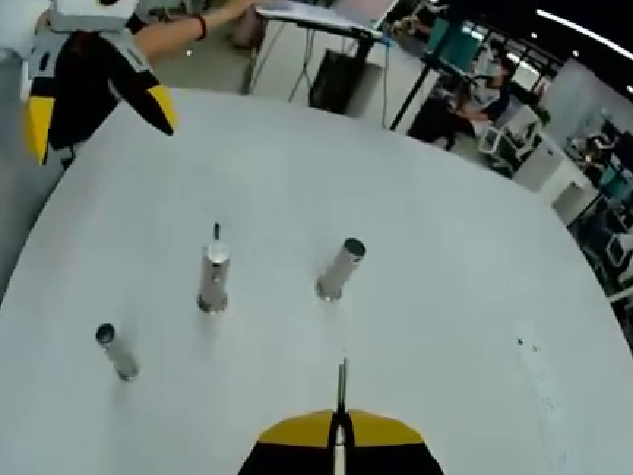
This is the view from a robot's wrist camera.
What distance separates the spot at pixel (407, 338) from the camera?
approx. 282 millimetres
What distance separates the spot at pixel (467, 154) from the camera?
approx. 2352 millimetres
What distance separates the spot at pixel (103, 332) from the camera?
approx. 139 millimetres
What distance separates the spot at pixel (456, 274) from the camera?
approx. 378 millimetres
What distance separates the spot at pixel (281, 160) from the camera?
approx. 417 millimetres
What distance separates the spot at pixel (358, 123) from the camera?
approx. 604 millimetres
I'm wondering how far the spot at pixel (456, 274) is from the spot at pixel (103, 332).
approx. 388 millimetres
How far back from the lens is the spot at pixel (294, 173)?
approx. 404 millimetres
